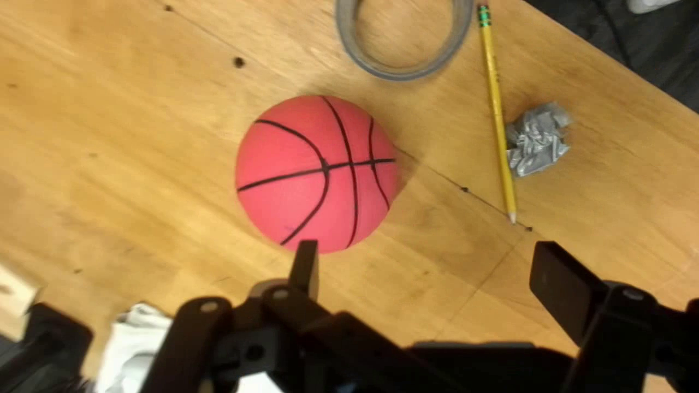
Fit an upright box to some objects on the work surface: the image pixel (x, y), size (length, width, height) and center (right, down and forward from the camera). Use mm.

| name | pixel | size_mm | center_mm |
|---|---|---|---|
| crumpled silver tape | [535, 140] | [54, 44, 28] | [147, -45, 315] |

